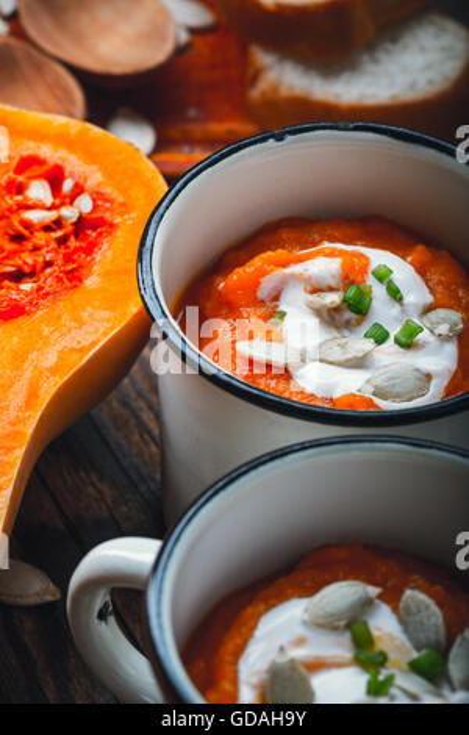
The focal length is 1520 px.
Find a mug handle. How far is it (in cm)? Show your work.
Pixel: (102, 618)
Endpoints: (107, 541), (121, 701)
Size in pixels = √((121 − 107)² + (701 − 541)²) = 161 px
Physical size ≈ 3.9 cm
Distance = focal length × physical size / size in pixels = 1520 × 3.9 / 161 = 36.8 cm
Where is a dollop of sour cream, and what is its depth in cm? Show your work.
Pixel: (329, 656)
Endpoints: (246, 648), (460, 693)
Size in pixels = √((460 − 246)² + (693 − 648)²) = 219 px
Physical size ≈ 5.2 cm
Distance = focal length × physical size / size in pixels = 1520 × 5.2 / 219 = 36.1 cm
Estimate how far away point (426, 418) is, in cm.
38.4
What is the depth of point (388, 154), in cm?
47.4
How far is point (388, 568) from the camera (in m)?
0.383
